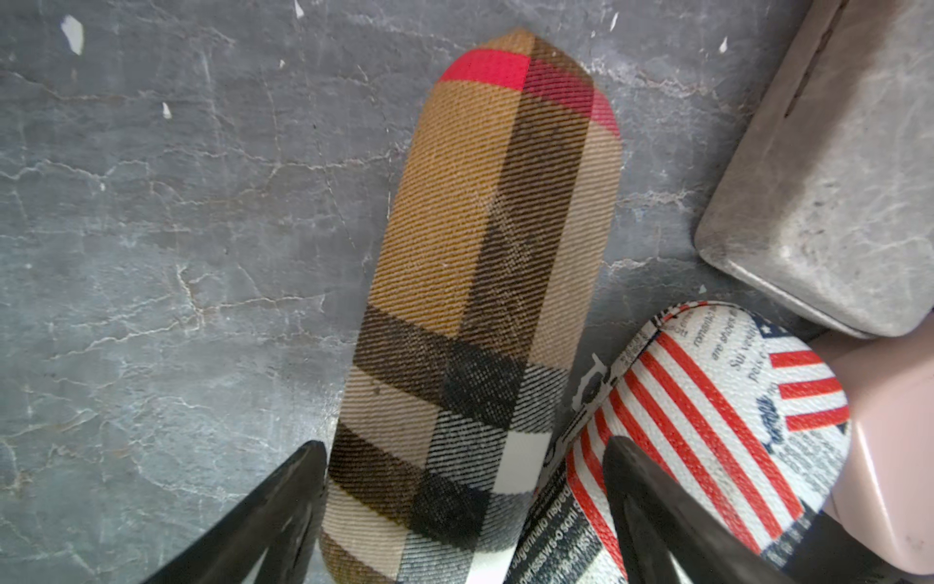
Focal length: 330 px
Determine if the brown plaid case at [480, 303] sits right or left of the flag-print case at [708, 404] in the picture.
Left.
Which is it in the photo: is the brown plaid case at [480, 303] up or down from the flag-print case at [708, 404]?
Up.
